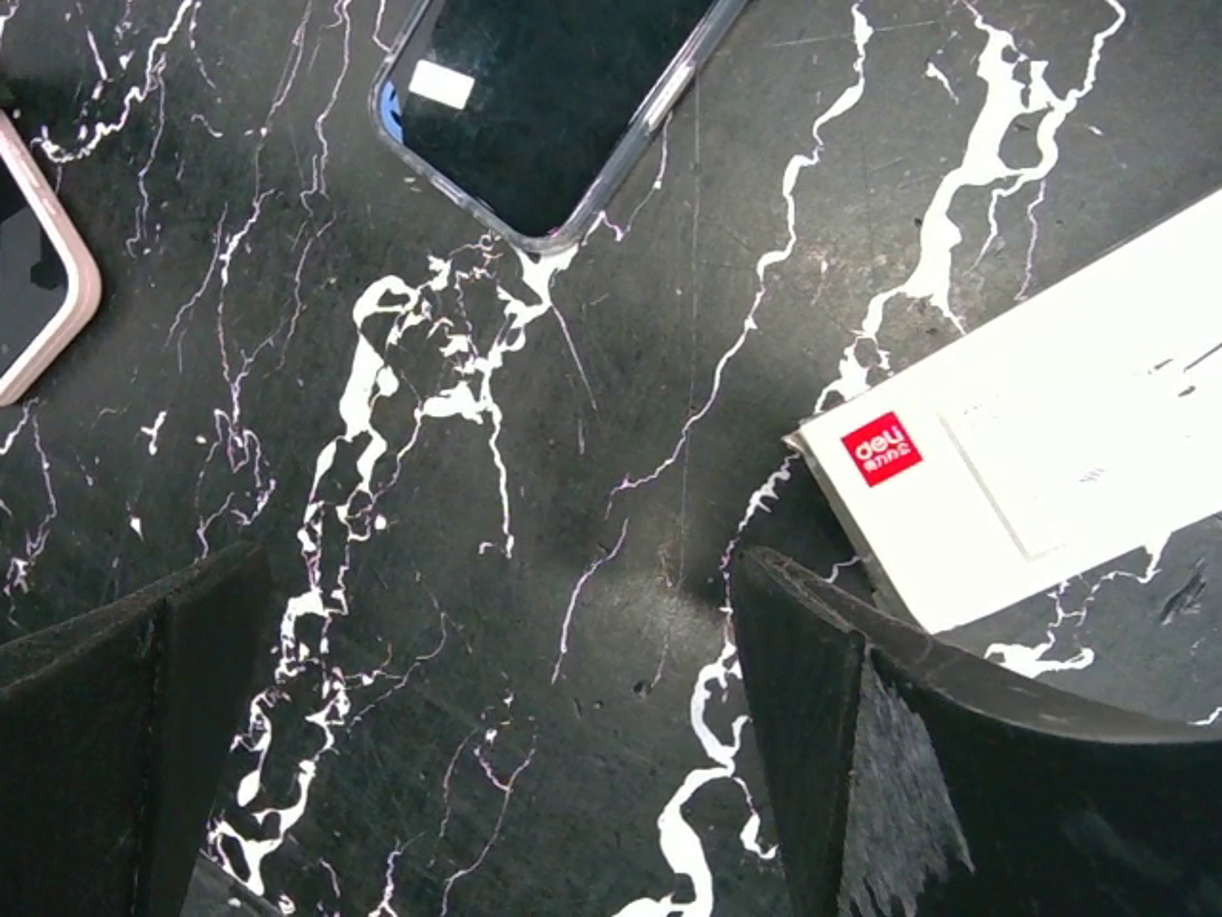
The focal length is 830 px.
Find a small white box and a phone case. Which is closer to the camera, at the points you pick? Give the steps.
Small white box: pixel (1129, 405), depth: about 16.0 cm
Phone case: pixel (680, 71), depth: about 20.6 cm
Compare the depths: 16.0 < 20.6
Answer: small white box
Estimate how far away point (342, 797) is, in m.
0.272
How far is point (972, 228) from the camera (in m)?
0.196
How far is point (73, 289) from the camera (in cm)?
27.6
